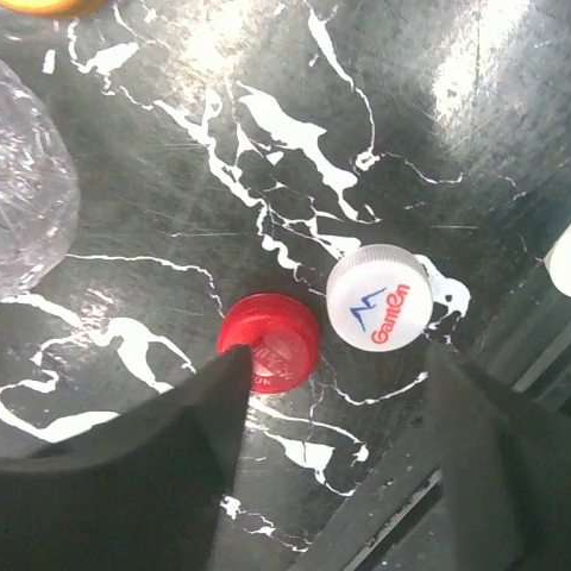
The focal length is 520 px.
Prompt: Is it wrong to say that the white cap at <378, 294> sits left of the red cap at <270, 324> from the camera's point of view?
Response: Yes

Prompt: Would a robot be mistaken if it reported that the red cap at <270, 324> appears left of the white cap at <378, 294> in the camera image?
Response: No

